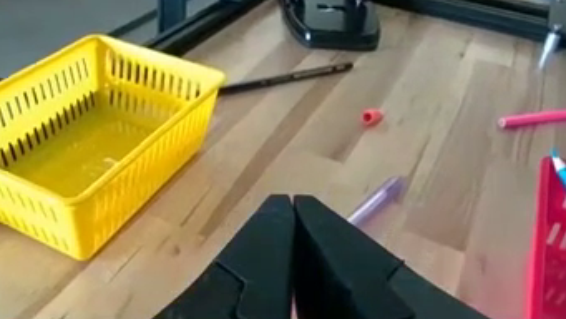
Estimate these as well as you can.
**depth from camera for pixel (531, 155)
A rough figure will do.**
0.41 m

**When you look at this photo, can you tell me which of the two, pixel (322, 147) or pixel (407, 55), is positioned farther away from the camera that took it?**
Pixel (407, 55)

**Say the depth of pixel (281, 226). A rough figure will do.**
0.09 m

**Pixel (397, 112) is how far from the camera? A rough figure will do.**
0.44 m

